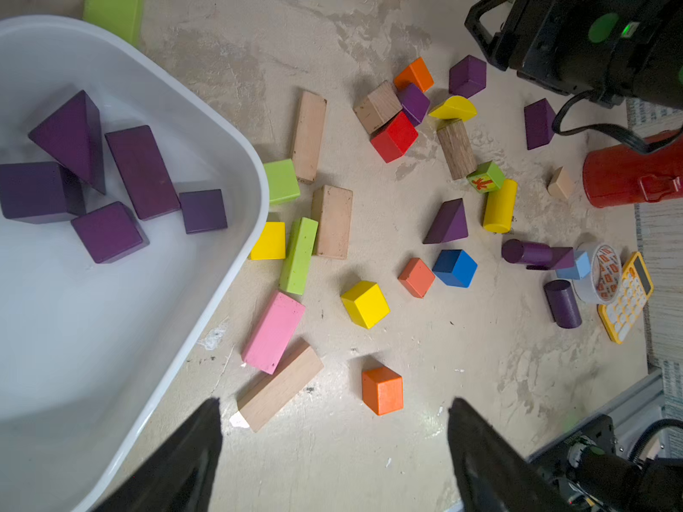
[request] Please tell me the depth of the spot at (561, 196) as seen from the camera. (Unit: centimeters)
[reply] 41.3
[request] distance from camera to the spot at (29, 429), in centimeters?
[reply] 18.5
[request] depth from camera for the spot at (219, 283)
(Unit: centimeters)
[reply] 18.0
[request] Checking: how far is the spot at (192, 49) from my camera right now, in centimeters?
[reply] 22.4
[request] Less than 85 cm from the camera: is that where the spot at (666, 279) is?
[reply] yes
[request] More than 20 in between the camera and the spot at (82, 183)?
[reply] no
